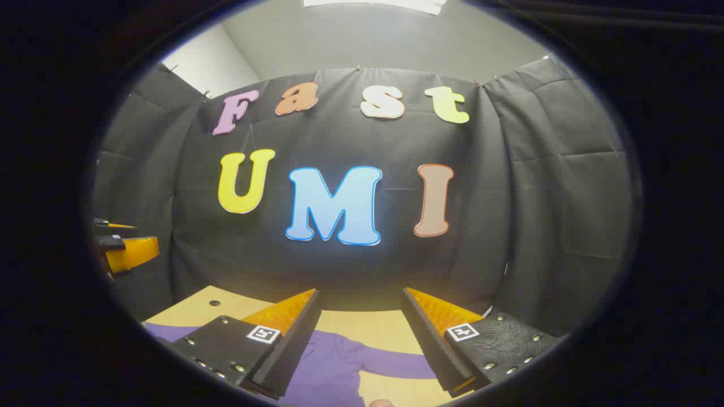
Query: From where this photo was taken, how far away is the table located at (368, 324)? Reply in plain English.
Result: The distance from the camera to the table located at (368, 324) is 22.0in.
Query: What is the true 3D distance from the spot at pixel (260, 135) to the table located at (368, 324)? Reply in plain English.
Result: The spot at pixel (260, 135) and the table located at (368, 324) are 41.4in apart.
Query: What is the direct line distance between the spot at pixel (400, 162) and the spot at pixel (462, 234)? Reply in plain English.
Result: The 3D distance between the spot at pixel (400, 162) and the spot at pixel (462, 234) comes to 17.1in.
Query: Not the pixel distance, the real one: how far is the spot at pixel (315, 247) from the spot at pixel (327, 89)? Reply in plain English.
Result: A straight line from the spot at pixel (315, 247) to the spot at pixel (327, 89) would be 35.3in long.
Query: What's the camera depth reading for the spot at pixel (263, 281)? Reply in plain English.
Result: Looking through the camera, the spot at pixel (263, 281) is about 25.6in away.
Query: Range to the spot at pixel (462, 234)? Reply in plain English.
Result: The camera sees the spot at pixel (462, 234) at a depth of 27.0in.
